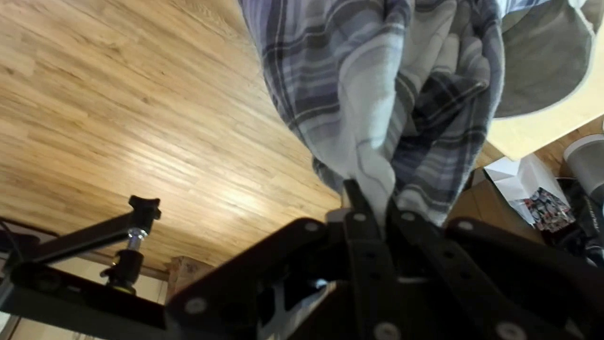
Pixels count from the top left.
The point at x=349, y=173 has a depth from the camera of 16.3 centimeters.
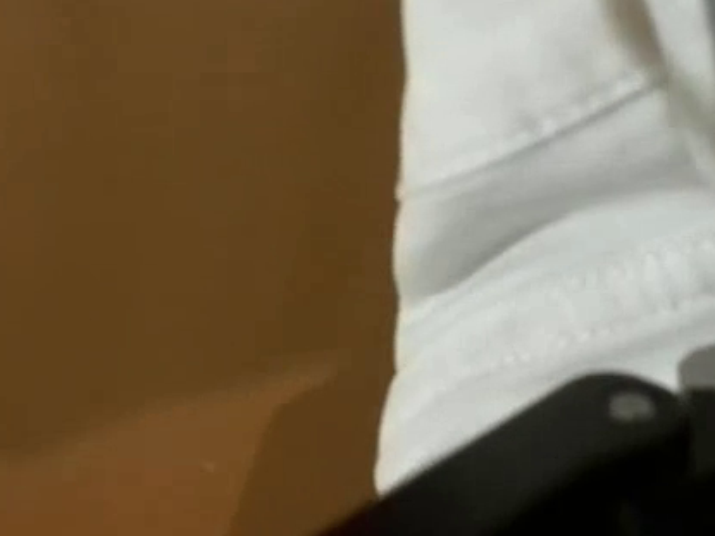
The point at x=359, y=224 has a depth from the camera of 22.2 centimeters.
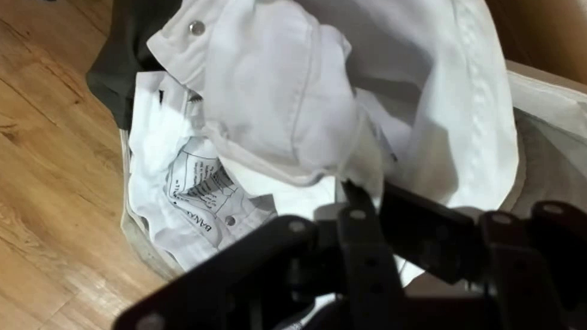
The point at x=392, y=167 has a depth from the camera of 15.8 centimeters.
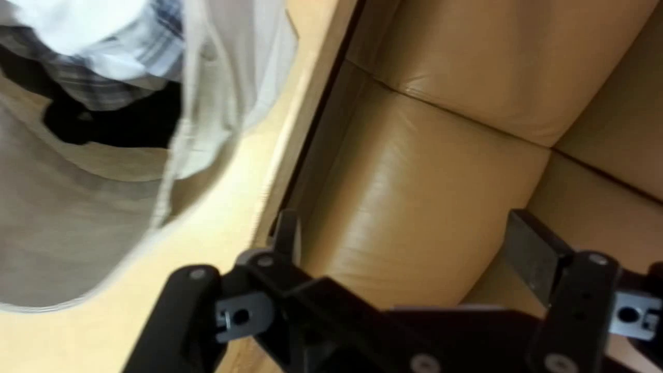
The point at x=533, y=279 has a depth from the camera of 13.9 centimeters.
